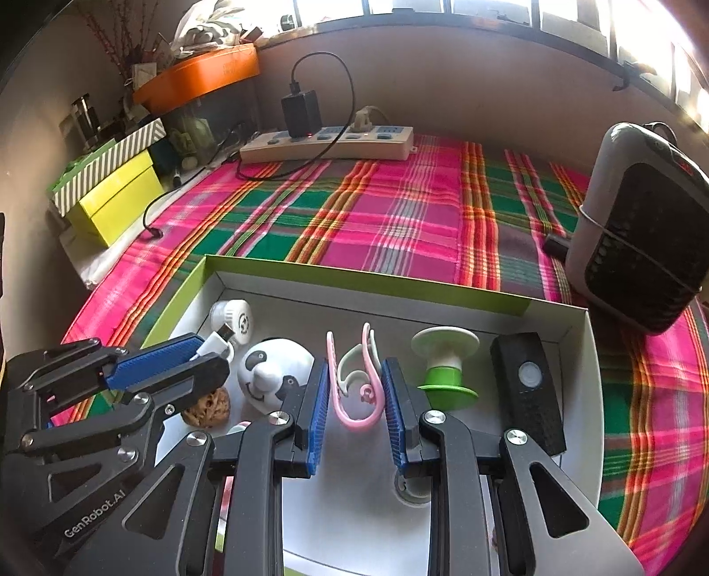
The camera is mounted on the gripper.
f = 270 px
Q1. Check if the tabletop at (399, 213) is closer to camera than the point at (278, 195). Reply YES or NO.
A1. YES.

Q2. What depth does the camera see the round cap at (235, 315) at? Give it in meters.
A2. 0.143 m.

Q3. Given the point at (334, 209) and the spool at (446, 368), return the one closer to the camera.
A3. The spool at (446, 368).

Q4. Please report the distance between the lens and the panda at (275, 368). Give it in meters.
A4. 0.122 m.

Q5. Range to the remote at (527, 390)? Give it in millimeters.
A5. 99 mm.

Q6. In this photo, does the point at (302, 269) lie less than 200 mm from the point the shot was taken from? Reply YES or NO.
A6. YES.

